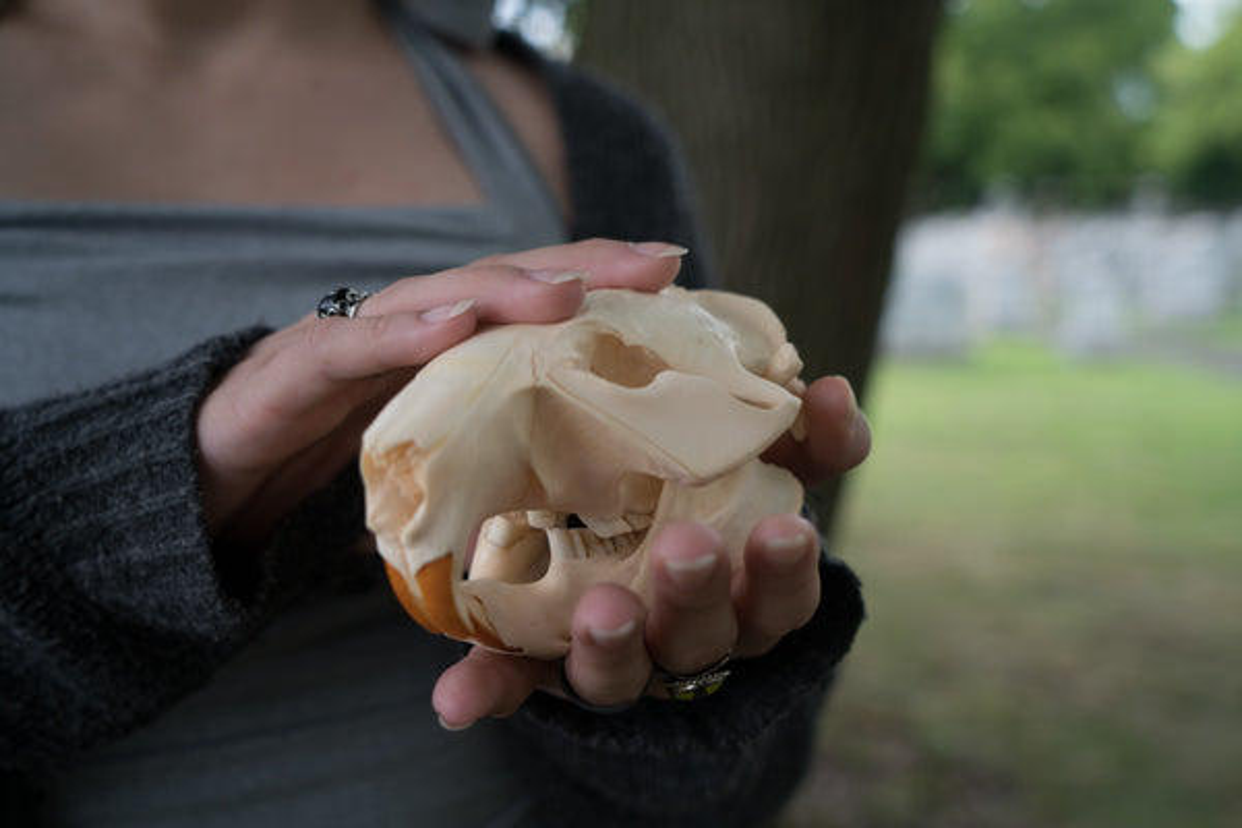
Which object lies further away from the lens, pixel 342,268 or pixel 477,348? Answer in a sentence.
My answer is pixel 342,268.
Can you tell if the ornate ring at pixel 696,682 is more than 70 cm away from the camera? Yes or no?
no
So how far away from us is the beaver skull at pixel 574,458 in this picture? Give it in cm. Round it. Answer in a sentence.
It's roughly 37 cm from the lens.
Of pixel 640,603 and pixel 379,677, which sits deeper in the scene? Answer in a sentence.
I think pixel 379,677.
